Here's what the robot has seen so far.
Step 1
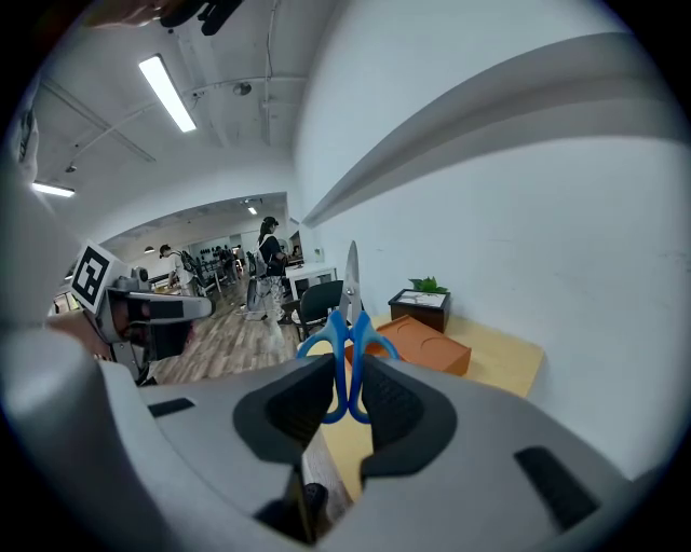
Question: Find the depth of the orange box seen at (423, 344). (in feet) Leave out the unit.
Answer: 1.3

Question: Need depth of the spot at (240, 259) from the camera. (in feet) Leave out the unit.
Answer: 13.5

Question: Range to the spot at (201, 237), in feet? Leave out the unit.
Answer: 11.9

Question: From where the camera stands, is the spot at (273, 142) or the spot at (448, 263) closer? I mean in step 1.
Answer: spot at (448, 263)

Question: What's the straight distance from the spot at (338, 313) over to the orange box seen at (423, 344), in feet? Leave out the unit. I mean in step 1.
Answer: 1.3

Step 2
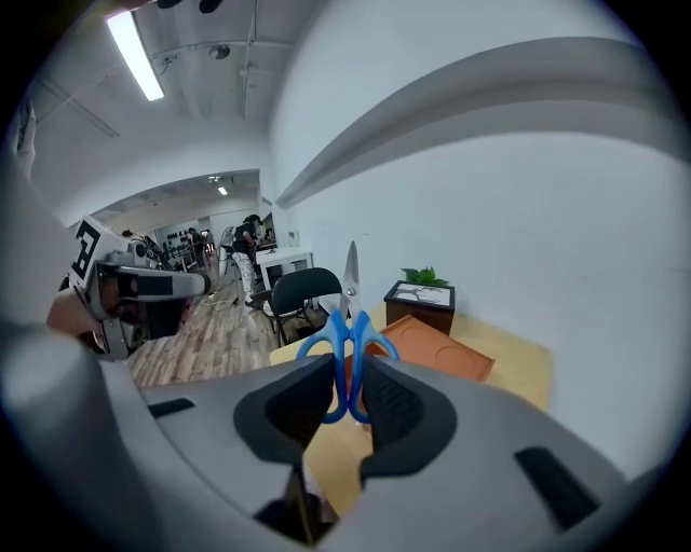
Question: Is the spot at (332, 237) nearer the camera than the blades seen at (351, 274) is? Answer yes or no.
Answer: No.

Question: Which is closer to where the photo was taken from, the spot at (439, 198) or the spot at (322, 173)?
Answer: spot at (439, 198)

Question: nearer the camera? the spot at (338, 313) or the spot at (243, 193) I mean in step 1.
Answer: spot at (338, 313)

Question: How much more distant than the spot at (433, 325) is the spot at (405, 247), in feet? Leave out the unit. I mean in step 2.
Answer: 0.9

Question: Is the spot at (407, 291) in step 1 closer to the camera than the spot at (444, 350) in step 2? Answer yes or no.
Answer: No.

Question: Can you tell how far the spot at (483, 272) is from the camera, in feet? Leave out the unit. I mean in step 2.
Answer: 1.5

